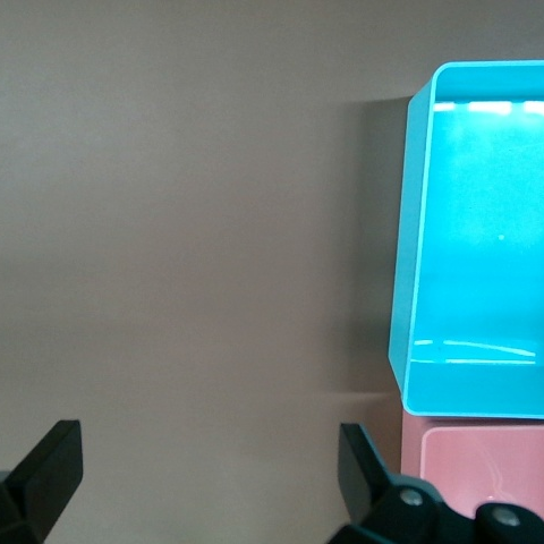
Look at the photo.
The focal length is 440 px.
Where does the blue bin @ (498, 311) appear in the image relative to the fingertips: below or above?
Above
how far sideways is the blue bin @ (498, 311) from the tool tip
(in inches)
right 12.0
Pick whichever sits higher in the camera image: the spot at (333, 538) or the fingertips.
The fingertips
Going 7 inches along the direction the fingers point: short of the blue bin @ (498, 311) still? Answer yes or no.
Yes
